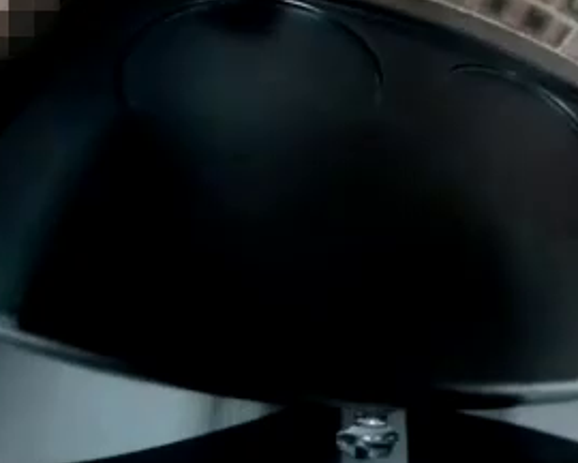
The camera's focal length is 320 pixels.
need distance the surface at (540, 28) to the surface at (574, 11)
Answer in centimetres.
~6.4cm.
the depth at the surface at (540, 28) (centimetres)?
~36.9cm.
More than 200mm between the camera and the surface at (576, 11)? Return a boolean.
True
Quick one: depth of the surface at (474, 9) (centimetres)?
~38.6cm.
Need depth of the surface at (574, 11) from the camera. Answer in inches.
~12.7in.
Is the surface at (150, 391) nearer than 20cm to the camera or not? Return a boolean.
True
